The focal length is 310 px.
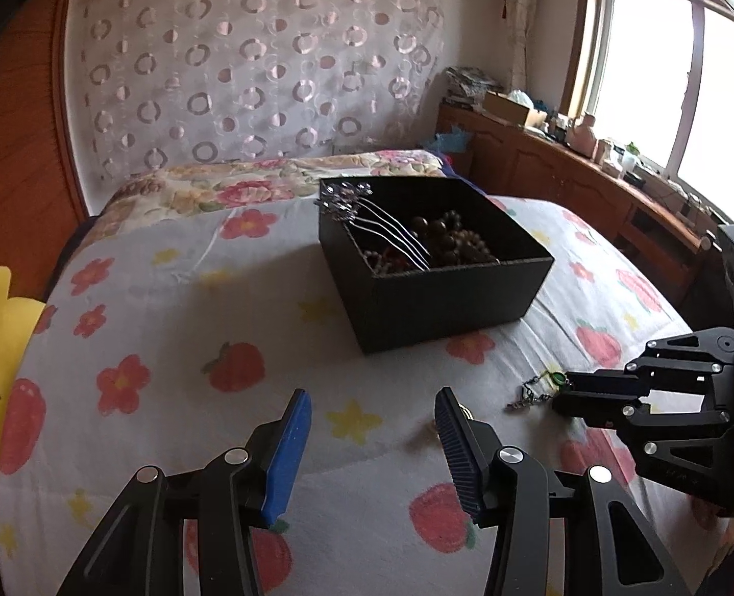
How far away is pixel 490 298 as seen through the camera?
17.9 centimetres

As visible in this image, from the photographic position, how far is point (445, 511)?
11.4 cm

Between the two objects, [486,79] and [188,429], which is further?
[486,79]

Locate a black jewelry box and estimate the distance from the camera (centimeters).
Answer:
(451, 287), 15.9 centimeters

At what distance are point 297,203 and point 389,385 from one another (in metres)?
0.226

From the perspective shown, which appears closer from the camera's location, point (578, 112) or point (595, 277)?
point (595, 277)

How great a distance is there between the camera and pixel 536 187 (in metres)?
1.371

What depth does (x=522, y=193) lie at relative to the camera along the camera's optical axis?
1.473 metres

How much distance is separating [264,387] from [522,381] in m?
0.151

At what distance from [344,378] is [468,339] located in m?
0.084

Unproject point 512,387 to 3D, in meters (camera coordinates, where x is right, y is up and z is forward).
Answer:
(0.087, -0.053, 0.168)

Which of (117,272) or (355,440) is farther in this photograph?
(117,272)

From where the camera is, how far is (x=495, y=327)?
0.204m

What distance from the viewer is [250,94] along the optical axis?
1482 mm

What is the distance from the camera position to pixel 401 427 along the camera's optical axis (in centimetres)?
14.6

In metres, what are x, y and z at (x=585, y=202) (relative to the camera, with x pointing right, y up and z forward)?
(0.977, 0.449, 1.118)

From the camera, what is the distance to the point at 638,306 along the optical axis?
0.249 m

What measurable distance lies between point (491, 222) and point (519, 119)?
5.429 feet

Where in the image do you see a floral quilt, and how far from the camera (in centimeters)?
(252, 184), 100.6 centimeters
